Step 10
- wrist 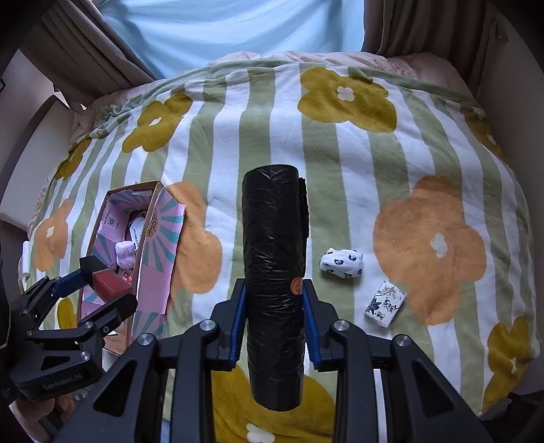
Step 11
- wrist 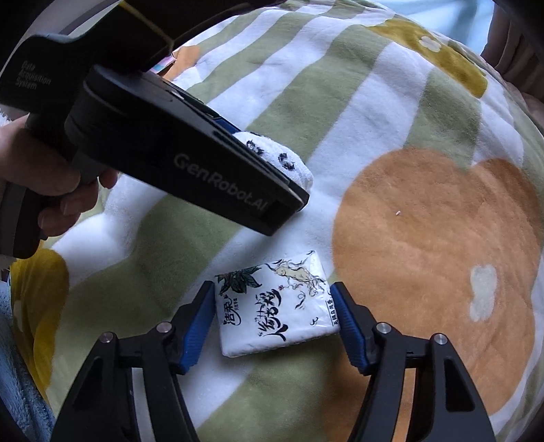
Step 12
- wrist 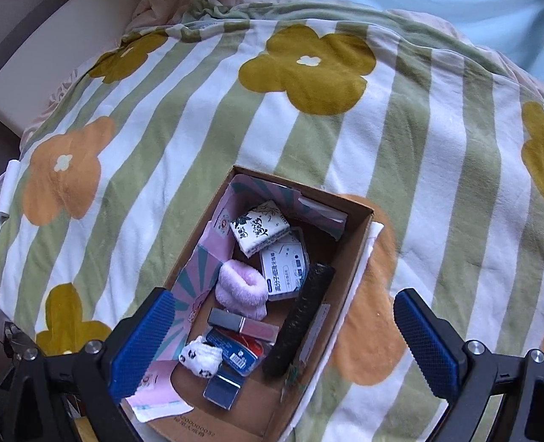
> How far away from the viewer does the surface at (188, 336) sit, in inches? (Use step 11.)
3 inches.
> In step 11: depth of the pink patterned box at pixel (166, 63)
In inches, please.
10 inches.
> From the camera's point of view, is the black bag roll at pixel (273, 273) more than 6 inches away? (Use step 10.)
No.
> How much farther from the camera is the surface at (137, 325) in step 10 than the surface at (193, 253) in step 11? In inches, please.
5 inches.
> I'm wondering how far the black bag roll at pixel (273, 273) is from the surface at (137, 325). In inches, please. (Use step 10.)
11 inches.
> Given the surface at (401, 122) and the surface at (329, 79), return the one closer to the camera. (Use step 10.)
The surface at (401, 122).
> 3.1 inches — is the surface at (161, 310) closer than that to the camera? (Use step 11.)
No.
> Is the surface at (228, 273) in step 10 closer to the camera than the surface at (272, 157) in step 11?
No.
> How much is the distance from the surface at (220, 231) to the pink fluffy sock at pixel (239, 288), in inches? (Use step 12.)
3 inches.
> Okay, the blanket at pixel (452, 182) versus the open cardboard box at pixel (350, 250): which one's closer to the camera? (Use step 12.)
The open cardboard box.
